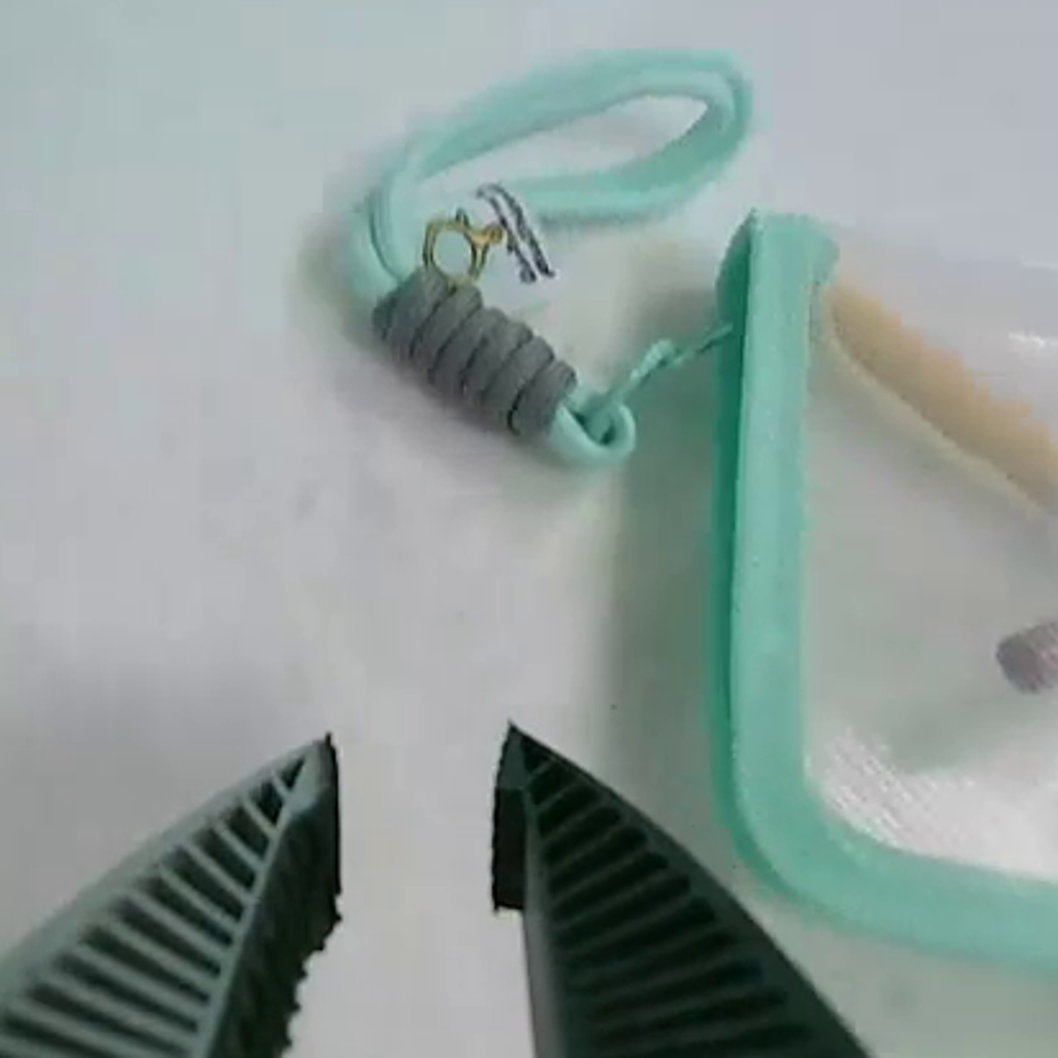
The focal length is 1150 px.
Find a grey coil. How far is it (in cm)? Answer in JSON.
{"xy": [475, 354], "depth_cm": 23.2}
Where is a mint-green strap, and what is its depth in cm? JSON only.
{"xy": [590, 431], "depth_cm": 23.3}
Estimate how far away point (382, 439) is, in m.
0.236
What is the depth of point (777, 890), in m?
0.195
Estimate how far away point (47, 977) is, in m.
0.092
